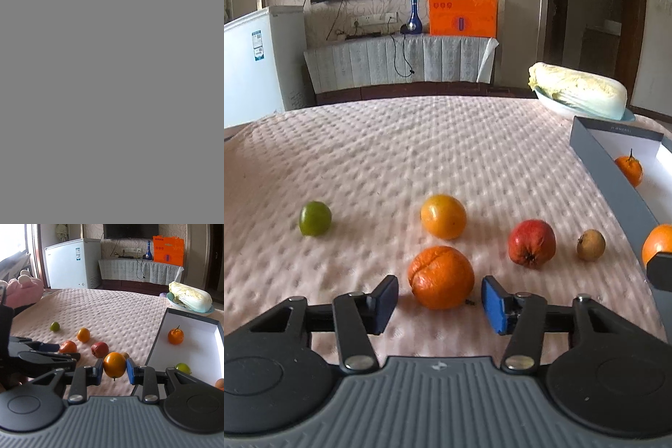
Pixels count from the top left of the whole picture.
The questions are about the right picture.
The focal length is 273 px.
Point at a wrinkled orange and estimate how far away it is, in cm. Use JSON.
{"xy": [441, 277], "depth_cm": 14.6}
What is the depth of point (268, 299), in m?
0.162
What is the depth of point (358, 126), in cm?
38.0
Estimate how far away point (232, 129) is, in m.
0.453
